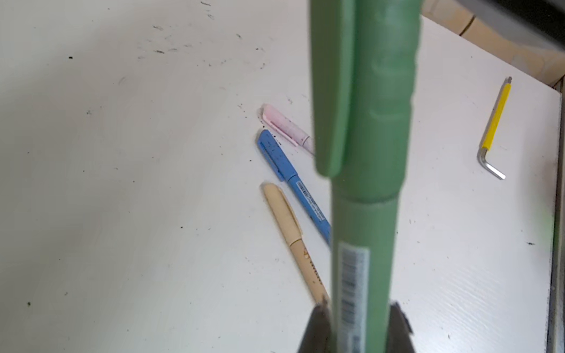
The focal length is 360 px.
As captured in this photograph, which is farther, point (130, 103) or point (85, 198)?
point (130, 103)

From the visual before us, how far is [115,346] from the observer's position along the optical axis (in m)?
0.30

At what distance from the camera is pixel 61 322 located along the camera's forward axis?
30.2 cm

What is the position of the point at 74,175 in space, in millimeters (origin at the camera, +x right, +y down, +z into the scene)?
(-172, -5, 351)

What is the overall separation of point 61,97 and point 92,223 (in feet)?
0.43

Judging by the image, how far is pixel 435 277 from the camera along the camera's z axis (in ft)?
1.10

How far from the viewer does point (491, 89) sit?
18.42 inches

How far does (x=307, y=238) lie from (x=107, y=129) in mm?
211

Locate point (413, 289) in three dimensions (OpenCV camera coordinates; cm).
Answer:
(12.3, 9.7, 33.1)

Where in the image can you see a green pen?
[368,135]

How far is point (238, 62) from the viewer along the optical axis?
433mm

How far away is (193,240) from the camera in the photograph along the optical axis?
0.33 metres

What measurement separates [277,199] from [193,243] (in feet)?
0.25

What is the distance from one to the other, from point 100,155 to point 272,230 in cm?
16.7

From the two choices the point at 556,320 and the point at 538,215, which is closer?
the point at 556,320

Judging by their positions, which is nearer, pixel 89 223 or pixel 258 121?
pixel 89 223

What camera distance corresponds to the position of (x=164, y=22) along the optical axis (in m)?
0.45

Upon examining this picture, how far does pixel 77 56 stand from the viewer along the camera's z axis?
0.41 m
